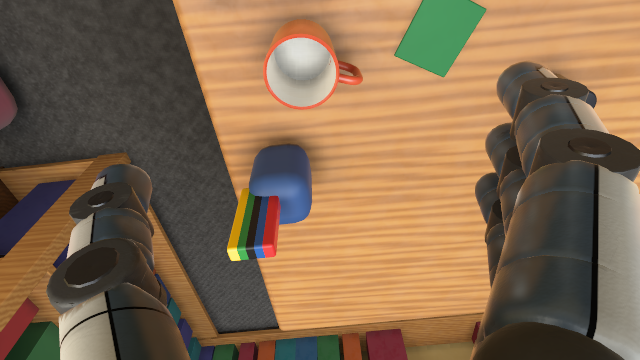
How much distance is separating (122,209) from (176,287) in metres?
1.98

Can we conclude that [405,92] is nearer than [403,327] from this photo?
Yes

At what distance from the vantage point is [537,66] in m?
0.11

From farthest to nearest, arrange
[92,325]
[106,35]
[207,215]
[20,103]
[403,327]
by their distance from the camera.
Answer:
1. [403,327]
2. [207,215]
3. [20,103]
4. [106,35]
5. [92,325]

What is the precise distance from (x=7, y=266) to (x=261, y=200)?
933mm

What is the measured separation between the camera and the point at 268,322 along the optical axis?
217.0 cm

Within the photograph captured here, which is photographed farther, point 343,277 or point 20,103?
point 20,103

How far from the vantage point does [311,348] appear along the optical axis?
6.896 ft

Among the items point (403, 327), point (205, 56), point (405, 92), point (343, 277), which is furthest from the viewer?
point (403, 327)

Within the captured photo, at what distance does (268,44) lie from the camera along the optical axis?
0.47 m

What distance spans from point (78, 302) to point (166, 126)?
1.40 metres

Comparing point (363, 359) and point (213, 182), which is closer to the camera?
point (213, 182)

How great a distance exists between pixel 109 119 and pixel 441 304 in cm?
133.4

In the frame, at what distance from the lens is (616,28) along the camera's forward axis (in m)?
0.47

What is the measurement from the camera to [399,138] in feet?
1.86

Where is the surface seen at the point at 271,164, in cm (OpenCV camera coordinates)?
(-7.0, -2.3, 49.3)

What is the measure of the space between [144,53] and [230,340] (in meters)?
1.76

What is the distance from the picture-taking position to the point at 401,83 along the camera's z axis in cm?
51.0

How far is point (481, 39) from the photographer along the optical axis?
47.7cm

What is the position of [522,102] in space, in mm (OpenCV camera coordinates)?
(58, -22, 97)

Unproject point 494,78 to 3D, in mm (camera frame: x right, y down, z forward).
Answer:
(262, -153, 511)

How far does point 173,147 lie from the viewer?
140.2 centimetres

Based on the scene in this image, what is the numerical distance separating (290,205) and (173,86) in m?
1.00
